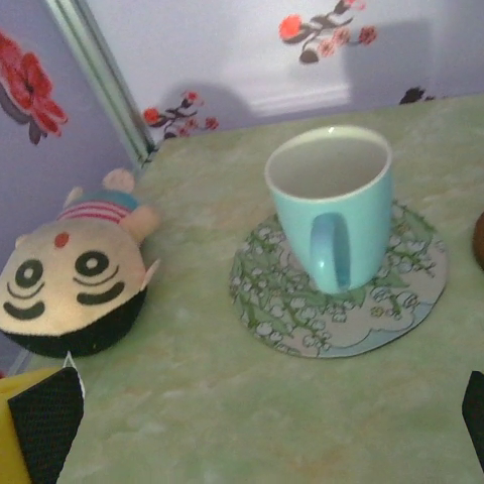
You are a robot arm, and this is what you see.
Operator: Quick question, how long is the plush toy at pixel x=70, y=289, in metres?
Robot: 0.151
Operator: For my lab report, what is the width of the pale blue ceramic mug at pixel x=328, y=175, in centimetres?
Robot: 7.4
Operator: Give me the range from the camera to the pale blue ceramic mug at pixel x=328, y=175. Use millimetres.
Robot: 289
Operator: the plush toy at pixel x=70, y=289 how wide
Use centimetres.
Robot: 10.6
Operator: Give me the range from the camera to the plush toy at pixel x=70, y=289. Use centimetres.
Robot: 28.1
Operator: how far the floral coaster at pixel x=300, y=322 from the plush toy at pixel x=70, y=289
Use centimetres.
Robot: 16.9
